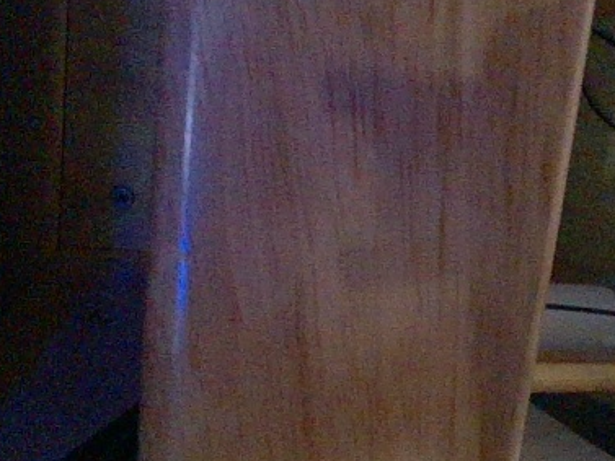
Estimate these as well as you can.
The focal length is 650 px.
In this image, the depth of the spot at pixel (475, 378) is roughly 0.073 metres.
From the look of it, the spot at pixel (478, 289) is 0.073 metres from the camera.
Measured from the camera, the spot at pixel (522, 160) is 0.072 metres away.
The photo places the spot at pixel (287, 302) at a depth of 0.070 metres.
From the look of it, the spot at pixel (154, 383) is 0.071 metres from the camera.
